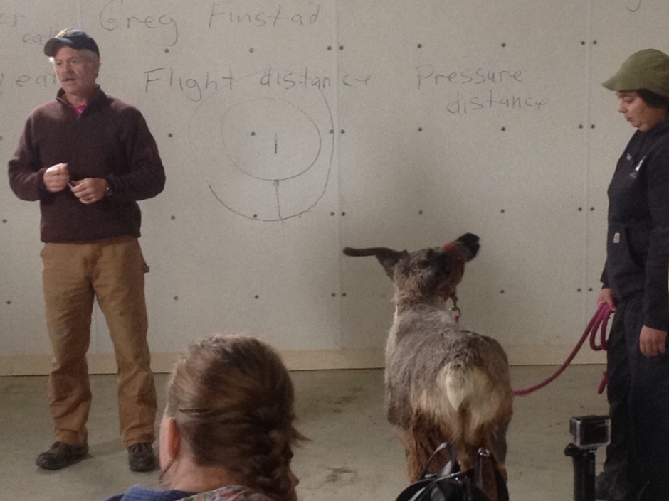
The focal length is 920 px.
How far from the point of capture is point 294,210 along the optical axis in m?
5.28

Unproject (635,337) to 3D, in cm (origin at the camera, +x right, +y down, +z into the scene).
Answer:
(104, 30, 313)

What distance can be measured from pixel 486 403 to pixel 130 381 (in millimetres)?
1793

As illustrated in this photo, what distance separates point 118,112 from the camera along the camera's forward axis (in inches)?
155

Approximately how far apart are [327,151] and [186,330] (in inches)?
52.2

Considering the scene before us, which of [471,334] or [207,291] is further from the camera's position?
[207,291]

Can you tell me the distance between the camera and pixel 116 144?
3.93 meters

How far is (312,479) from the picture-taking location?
375 cm

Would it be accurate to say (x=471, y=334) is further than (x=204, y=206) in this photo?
No

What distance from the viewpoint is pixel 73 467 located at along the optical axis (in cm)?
399

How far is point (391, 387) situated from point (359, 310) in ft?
7.09

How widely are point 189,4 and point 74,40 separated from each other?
1376 mm

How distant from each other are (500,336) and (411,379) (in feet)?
7.95

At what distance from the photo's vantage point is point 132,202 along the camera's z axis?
13.0 ft

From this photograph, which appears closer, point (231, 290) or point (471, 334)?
point (471, 334)

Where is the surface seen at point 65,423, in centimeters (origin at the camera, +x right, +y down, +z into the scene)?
(-118, 76, 407)

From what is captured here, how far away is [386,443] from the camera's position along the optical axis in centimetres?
415

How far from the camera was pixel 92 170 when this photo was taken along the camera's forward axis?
3.89m

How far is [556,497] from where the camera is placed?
11.5ft

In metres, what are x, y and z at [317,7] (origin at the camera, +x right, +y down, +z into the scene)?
(-0.09, -1.34, 5.11)

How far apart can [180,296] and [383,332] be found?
1.20m
